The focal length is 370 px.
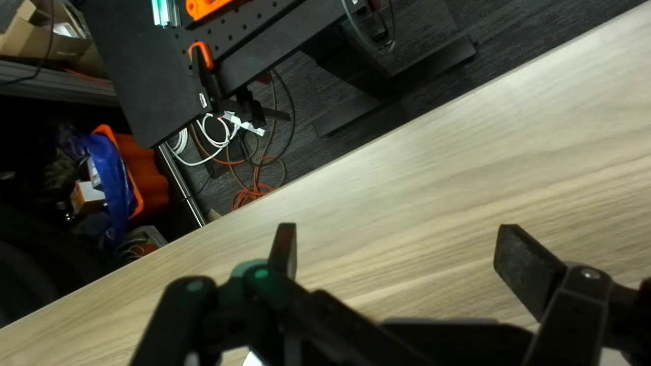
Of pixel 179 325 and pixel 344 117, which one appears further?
pixel 344 117

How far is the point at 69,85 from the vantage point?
4.285ft

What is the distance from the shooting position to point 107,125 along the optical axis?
1.47m

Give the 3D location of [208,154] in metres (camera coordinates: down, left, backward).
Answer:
(-0.139, 0.538, -1.695)

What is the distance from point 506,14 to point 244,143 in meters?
1.10

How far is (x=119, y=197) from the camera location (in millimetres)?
1403

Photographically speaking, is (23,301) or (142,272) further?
(23,301)

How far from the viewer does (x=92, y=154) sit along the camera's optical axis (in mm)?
1388

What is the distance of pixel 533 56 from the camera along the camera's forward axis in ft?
3.94

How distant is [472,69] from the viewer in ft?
4.18

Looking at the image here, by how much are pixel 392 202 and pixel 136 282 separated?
32.6 centimetres

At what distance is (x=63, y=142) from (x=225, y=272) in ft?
4.68

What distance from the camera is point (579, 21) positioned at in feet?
3.77

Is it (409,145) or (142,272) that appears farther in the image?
(142,272)

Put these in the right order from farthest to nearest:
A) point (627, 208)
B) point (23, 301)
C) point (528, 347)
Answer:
point (23, 301), point (627, 208), point (528, 347)

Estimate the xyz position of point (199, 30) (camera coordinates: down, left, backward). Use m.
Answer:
(-0.209, 0.172, -0.504)

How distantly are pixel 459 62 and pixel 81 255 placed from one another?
1.38m

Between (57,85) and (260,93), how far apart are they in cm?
70.8

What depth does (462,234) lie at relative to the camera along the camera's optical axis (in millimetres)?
306

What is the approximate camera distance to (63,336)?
0.51 metres

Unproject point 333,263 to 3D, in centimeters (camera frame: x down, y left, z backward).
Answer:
(7.4, -0.6, -35.1)

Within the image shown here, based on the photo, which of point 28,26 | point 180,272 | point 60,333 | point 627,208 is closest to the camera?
point 627,208

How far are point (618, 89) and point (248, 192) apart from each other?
1.49 meters
